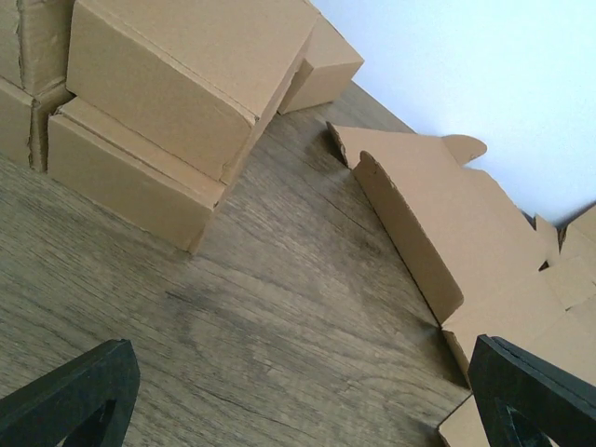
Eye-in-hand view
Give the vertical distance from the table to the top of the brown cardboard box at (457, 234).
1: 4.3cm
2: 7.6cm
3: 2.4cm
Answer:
1
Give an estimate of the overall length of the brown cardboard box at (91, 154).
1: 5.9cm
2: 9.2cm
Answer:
2
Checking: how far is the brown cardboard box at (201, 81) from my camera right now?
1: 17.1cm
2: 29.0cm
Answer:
1
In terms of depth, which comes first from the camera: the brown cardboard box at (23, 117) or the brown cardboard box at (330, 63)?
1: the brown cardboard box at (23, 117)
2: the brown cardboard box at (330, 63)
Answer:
1
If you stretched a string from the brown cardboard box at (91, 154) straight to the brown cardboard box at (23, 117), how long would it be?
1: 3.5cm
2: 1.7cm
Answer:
1
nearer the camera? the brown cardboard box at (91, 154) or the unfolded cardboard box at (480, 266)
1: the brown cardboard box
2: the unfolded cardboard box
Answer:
1
